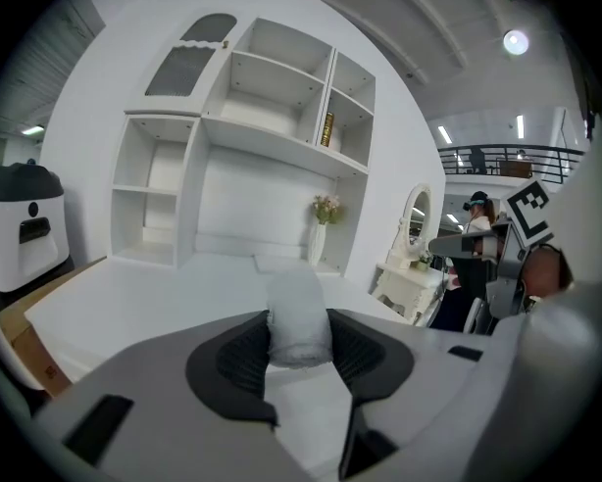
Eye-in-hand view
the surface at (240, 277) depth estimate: 0.49 metres
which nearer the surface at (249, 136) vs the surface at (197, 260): the surface at (249, 136)
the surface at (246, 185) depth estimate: 0.65 metres
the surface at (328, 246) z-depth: 0.84 metres
